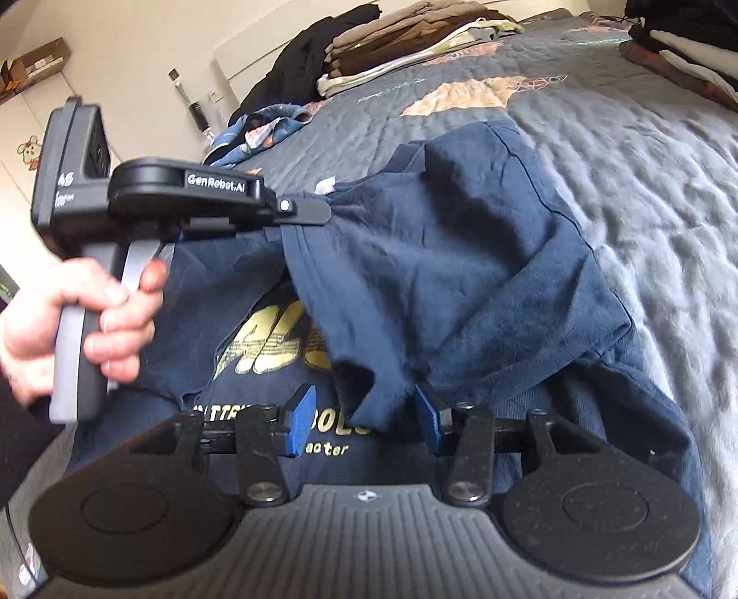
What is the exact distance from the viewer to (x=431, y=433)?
0.330ft

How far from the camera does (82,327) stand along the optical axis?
144mm

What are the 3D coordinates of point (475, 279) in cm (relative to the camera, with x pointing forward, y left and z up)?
(17.2, -5.8, 1.6)

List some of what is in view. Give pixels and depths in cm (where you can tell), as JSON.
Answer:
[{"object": "navy T-shirt", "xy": [452, 257], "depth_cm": 18.9}, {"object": "crumpled blue patterned garment", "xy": [258, 131], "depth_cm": 77.9}, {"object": "grey quilted bed", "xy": [646, 152]}]

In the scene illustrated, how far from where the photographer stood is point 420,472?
0.418 ft

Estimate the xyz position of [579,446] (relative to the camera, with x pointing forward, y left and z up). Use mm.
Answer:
(69, -54, -34)

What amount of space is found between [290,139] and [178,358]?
654mm

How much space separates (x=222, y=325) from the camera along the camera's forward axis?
0.264 m

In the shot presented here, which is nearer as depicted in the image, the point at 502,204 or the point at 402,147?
the point at 502,204

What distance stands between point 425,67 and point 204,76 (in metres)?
1.365

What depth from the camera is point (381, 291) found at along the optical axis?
173 mm

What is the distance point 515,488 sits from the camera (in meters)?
0.056

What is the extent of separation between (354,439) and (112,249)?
165 mm

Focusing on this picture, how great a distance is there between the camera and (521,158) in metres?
0.199

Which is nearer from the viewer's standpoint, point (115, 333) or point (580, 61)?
point (115, 333)

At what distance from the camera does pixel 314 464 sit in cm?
15.0

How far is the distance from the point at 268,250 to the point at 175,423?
23.6cm

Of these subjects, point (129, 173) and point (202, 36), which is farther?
point (202, 36)
